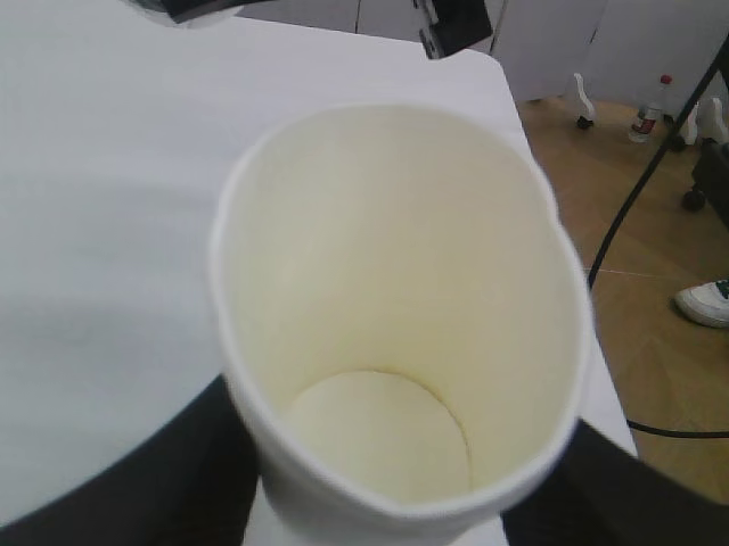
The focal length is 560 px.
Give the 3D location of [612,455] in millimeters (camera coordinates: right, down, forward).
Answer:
(32, 26, 72)

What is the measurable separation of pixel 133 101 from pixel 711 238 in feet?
5.072

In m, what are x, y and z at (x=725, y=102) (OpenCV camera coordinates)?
(1.226, -0.516, 1.923)

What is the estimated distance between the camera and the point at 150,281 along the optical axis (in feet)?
0.859

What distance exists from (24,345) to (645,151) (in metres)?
1.957

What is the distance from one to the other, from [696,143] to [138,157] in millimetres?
2007

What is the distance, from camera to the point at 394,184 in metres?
0.110

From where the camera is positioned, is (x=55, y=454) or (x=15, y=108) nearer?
(x=55, y=454)

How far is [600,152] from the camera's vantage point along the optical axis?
180.3 centimetres

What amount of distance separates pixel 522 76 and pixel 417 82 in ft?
5.021

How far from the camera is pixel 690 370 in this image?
1148 mm

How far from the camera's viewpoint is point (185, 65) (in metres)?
0.418

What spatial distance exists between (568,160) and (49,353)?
1.726m

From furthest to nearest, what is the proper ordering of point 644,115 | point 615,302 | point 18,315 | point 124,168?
point 644,115 → point 615,302 → point 124,168 → point 18,315

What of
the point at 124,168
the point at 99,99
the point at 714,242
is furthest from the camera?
the point at 714,242

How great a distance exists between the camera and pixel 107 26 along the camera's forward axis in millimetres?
448

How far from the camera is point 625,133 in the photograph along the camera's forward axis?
1916mm

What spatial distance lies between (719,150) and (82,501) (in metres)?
0.374

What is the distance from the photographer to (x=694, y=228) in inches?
59.93

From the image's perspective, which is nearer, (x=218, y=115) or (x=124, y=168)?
(x=124, y=168)

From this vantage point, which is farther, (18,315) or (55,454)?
(18,315)

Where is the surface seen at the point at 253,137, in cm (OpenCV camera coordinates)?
(-7.2, -7.5, 36.1)

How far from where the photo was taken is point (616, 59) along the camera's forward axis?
1.881 meters
